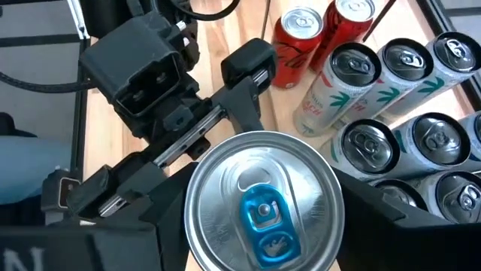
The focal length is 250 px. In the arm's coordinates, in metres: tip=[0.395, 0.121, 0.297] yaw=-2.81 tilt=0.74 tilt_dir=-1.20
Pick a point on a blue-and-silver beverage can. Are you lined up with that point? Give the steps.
Blue-and-silver beverage can: at (264, 211)
Spot straight below the gripper: (261, 176)
Gap right in the image ≈ -0.001 m
Gap up in the image ≈ -0.018 m
Image right, in the arm's axes = (cos(yaw), sin(yaw)) = (cos(-2.81), sin(-2.81)) = (-0.946, -0.326)
Image up, in the arm's axes = (-sin(yaw), cos(yaw)) = (0.326, -0.946)
Move = gap right × image right + gap up × image up = -0.001 × (-0.946, -0.326) + (-0.018) × (0.326, -0.946) = (-0.005, 0.017) m
New position = tip + move = (0.395, 0.121) + (-0.005, 0.017) = (0.390, 0.138) m
Length of the move = √((-0.005)² + 0.017²) = 0.018 m
Lined up (within 0.02 m)? 0.018 < 0.02, so yes
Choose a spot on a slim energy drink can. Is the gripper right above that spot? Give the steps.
Slim energy drink can: at (348, 77)
Spot straight below the gripper: (261, 176)
Gap right in the image ≈ 0.100 m
Gap up in the image ≈ 0.123 m
Image right, in the arm's axes = (cos(yaw), sin(yaw)) = (cos(-2.81), sin(-2.81)) = (-0.946, -0.326)
Image up, in the arm's axes = (-sin(yaw), cos(yaw)) = (0.326, -0.946)
Move = gap right × image right + gap up × image up = 0.100 × (-0.946, -0.326) + 0.123 × (0.326, -0.946) = (-0.055, -0.149) m
New position = tip + move = (0.395, 0.121) + (-0.055, -0.149) = (0.340, -0.028) m
Length of the move = √((-0.055)² + (-0.149)²) = 0.159 m
Lined up (within 0.02 m)? 0.159 ≥ 0.02, so no
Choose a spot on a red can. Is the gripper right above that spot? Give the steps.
Red can: at (296, 38)
Spot straight below the gripper: (261, 176)
Gap right in the image ≈ 0.057 m
Gap up in the image ≈ 0.200 m
Image right, in the arm's axes = (cos(yaw), sin(yaw)) = (cos(-2.81), sin(-2.81)) = (-0.946, -0.326)
Image up, in the arm's axes = (-sin(yaw), cos(yaw)) = (0.326, -0.946)
Move = gap right × image right + gap up × image up = 0.057 × (-0.946, -0.326) + 0.200 × (0.326, -0.946) = (0.011, -0.208) m
New position = tip + move = (0.395, 0.121) + (0.011, -0.208) = (0.406, -0.087) m
Length of the move = √(0.011² + (-0.208)²) = 0.208 m
Lined up (within 0.02 m)? 0.208 ≥ 0.02, so no
